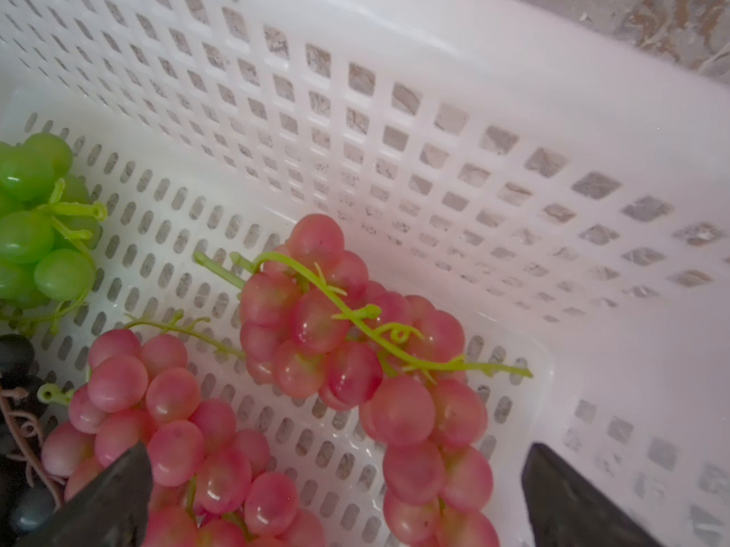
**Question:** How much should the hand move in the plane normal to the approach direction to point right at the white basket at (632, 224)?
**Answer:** The gripper should go 6.3 cm to the right and 5.7 cm up.

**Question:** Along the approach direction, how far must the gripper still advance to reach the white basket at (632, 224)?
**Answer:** 1.2 cm forward.

